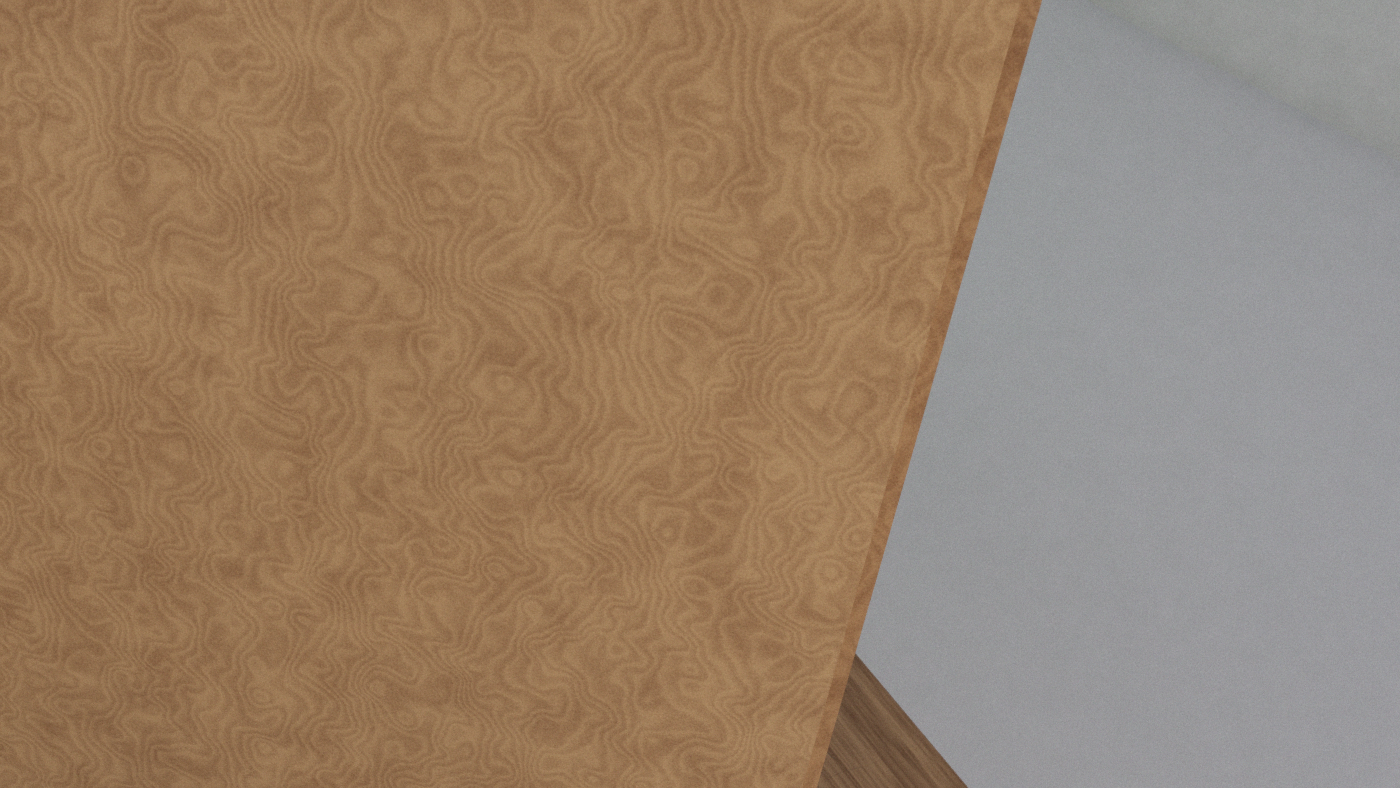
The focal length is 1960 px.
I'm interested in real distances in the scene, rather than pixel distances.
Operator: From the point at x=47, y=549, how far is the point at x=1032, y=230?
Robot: About 2.439 metres
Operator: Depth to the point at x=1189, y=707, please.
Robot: About 2.141 metres
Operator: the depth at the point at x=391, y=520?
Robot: About 0.437 metres
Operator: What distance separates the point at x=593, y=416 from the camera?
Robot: About 0.404 metres
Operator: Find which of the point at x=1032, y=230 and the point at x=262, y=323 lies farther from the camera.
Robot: The point at x=1032, y=230
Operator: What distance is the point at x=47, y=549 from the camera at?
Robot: About 0.470 metres
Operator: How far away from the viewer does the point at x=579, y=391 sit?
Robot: About 0.401 metres
